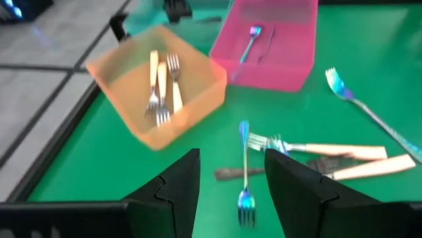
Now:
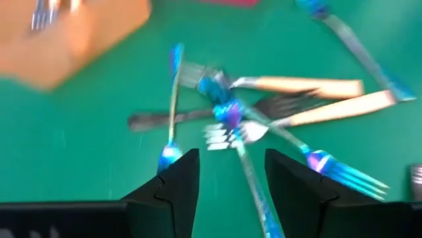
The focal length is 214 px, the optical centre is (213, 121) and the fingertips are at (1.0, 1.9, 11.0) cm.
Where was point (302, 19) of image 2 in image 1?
[334, 100]
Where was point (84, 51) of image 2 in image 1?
[183, 126]
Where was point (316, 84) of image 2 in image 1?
[351, 149]
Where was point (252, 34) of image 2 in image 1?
[297, 112]
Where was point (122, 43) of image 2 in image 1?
[206, 119]
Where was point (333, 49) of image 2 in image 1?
[362, 123]
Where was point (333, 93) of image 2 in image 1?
[366, 156]
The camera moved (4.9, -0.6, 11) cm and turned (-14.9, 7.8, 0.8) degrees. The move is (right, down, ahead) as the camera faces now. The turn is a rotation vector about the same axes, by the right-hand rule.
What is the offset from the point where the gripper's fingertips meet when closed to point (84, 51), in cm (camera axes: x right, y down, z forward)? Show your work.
Same point in image 1: (183, 126)
Lens distortion: small
Without the rotation = (183, 126) rotated by (14.9, -7.8, -0.8) degrees = (151, 69)
Shift in x = 151 − 84 = 67 px
Pixels from centre = 151 − 213 = -62 px
Depth = (focal length × move right − pixels from centre × move ahead) / shift = (214 × 4.9 − (-62) × 11) / 67 = (1048.6 − (-682)) / 67 = 1730.6 / 67 = 25.8 cm
Right of the camera ≈ -15.7 cm
Down from the camera ≈ -8.5 cm
From the fingertips = (right, down, depth) − fingertips = (-15.7, -8.5, 25.8) − (1.0, 1.9, 11.0) = (-16.7, -10.4, 14.8) cm
Between the fingers? no
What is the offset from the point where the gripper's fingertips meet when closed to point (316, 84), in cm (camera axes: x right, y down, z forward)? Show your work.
Same point in image 1: (351, 149)
Lens distortion: small
Without the rotation = (351, 149) rotated by (14.9, -7.8, -0.8) degrees = (313, 91)
Shift in y = 91 − 84 = 7 px, too small to triangulate
Depth by eye ≈ 23.6 cm
Right of the camera = (x − centre x) × depth / focal length = (316 − 213) × 23.6 / 214 = 11.4 cm
Down from the camera = (y − centre y) × depth / focal length = (84 − 121) × 23.6 / 214 = -4.1 cm
From the fingertips = (right, down, depth) − fingertips = (11.4, -4.1, 23.6) − (1.0, 1.9, 11.0) = (10.4, -6.0, 12.6) cm
Between the fingers? no
